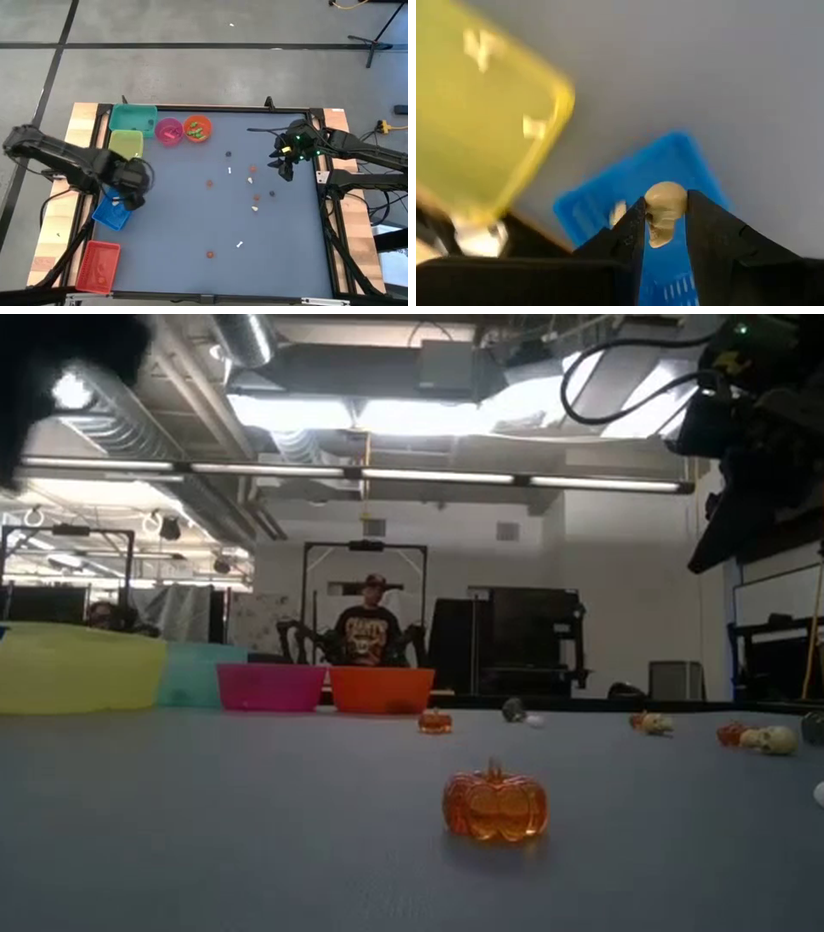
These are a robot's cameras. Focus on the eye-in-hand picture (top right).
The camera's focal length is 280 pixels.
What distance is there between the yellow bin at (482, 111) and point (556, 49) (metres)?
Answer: 0.090
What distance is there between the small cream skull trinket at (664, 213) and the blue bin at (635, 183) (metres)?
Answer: 0.146
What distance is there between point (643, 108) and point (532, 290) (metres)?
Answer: 0.212
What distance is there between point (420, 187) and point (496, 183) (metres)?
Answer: 0.058
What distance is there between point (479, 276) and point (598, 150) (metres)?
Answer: 0.218
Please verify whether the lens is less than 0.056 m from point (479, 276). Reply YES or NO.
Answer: YES.
